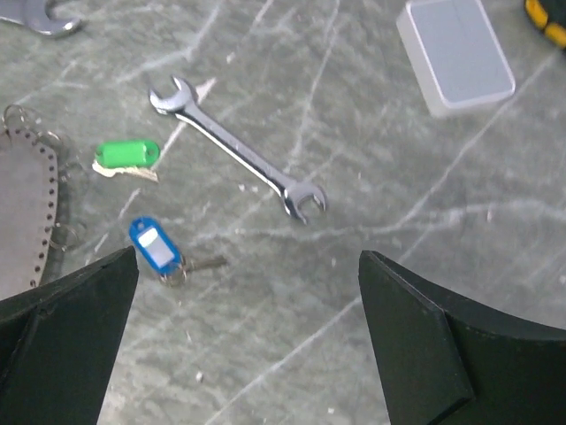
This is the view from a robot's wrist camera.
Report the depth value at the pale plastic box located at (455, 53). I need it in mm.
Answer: ~326 millimeters
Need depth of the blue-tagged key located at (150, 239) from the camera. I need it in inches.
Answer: ~11.4 inches
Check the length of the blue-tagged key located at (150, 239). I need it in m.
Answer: ~0.051 meters
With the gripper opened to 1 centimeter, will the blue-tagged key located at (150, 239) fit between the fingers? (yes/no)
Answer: no
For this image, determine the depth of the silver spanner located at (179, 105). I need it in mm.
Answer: ~315 millimeters
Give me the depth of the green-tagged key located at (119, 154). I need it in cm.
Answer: ~30.3 centimeters
